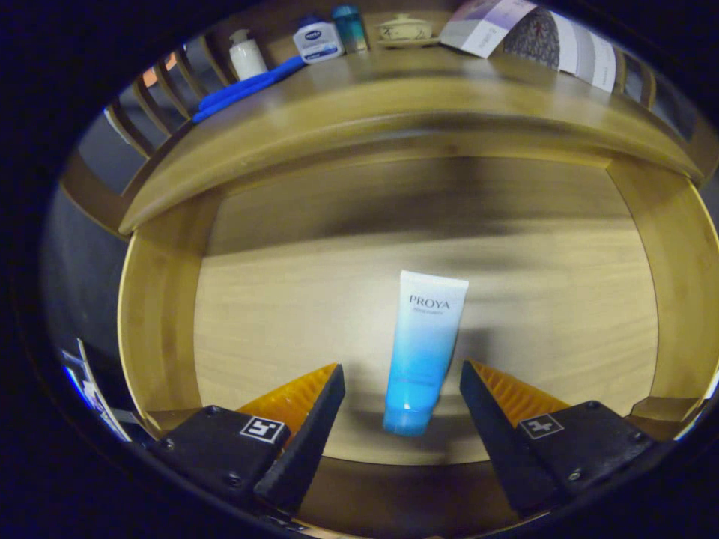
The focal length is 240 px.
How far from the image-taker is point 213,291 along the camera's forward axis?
0.223 meters

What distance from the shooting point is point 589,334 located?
0.110m

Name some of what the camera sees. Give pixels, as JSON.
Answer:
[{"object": "countertop", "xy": [397, 97]}, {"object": "white bottle", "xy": [246, 54]}, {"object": "white-to-blue tube", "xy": [421, 351]}, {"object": "wooden drawer", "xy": [157, 300]}, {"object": "blue-and-white jar", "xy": [317, 40]}, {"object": "leaning booklet", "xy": [574, 50]}]

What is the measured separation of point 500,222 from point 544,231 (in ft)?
0.134

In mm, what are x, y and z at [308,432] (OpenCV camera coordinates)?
(-25, 76, 76)

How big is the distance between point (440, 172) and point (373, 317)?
0.527ft

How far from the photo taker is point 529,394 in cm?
7.8

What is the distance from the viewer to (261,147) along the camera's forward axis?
0.098 meters

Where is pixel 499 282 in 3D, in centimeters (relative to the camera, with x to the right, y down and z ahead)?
(9.8, 1.1, 15.0)

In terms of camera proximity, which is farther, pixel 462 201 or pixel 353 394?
pixel 462 201

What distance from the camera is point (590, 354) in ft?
0.339

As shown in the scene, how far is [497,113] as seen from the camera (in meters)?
0.068

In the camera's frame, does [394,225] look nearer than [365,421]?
No

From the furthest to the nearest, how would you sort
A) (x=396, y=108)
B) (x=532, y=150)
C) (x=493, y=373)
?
(x=532, y=150) > (x=493, y=373) > (x=396, y=108)

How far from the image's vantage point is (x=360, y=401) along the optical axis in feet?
0.482

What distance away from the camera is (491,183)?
0.181 meters

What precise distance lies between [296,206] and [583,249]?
0.273m

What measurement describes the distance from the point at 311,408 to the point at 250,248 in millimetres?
188
